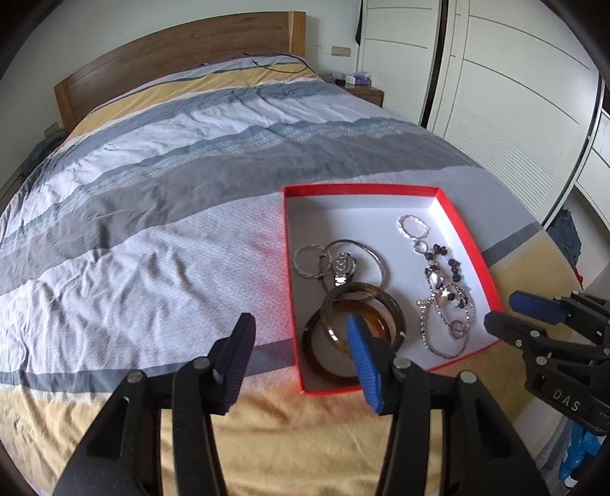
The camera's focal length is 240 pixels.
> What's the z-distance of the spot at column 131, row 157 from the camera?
About 411 mm.
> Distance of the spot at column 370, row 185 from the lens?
About 254 mm.
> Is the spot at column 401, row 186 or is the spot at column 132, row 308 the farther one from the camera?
The spot at column 401, row 186.
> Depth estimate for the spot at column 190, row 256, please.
About 237 mm.
